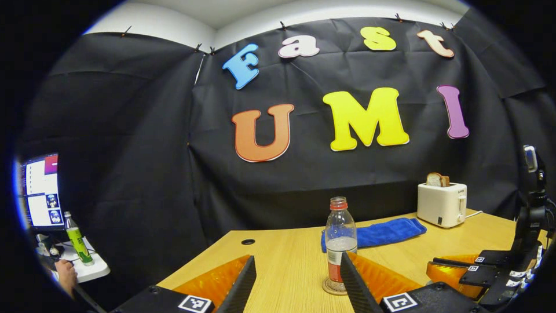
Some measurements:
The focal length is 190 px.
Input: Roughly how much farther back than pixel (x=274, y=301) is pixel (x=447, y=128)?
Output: 302 millimetres
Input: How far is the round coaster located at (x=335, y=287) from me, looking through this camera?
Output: 233 millimetres
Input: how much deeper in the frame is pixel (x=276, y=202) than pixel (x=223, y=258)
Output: 276 millimetres
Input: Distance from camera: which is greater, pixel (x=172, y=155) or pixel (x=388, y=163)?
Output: pixel (x=172, y=155)
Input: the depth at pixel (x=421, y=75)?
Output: 591 millimetres
